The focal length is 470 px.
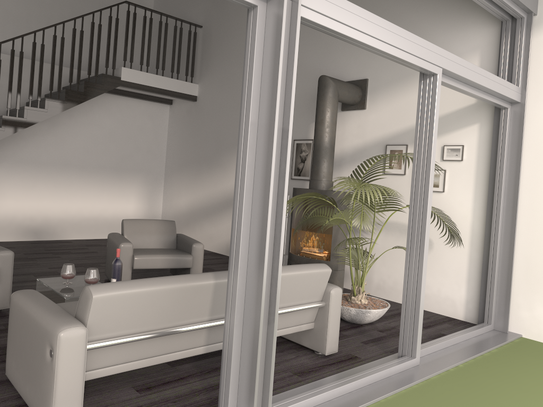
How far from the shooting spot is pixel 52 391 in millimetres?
2188

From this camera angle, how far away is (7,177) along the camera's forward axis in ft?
25.0

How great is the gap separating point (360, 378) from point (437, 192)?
2743 millimetres

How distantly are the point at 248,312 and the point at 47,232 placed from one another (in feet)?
22.4

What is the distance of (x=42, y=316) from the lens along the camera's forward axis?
237 centimetres

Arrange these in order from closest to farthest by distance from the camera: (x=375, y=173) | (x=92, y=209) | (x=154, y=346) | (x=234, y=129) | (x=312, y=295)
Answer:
(x=154, y=346)
(x=312, y=295)
(x=375, y=173)
(x=234, y=129)
(x=92, y=209)

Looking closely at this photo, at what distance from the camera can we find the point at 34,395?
2.33m

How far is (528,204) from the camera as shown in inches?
176

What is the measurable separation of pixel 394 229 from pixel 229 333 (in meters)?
3.56

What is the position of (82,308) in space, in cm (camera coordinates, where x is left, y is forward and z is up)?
(94, 233, -61)

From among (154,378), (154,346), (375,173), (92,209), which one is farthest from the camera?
(92,209)

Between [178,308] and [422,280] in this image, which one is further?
[422,280]

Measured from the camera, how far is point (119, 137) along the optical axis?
348 inches

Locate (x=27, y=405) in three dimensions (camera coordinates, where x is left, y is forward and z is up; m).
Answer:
(1.31, 2.51, -1.18)

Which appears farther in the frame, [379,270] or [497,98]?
[379,270]

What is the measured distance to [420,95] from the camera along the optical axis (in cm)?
352

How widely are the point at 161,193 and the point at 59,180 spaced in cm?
199

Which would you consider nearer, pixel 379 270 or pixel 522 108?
pixel 522 108

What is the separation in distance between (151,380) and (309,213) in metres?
2.71

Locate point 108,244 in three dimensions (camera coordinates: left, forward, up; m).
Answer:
(1.90, 5.49, -0.69)

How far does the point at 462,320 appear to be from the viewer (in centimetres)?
489

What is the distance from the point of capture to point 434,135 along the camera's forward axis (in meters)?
3.44

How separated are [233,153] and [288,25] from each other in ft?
18.2
